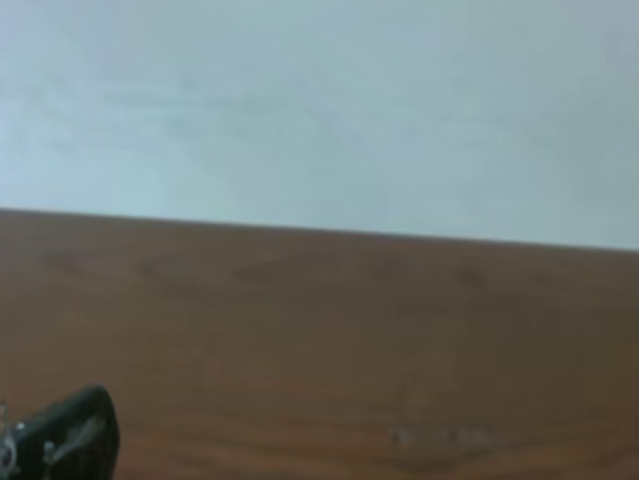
At what distance from the camera does the pale wall near (388, 80) appear? [cm] Round it. Leave out the unit. 56
Where along the depth axis is pixel (563, 331), counting from the camera? [cm] Round it. Leave out the unit. 46
Who's closer to the camera, pixel (465, 421) or pixel (516, 221)? pixel (465, 421)
Estimate depth: pixel (302, 341). [cm] Round it. Leave out the unit. 46
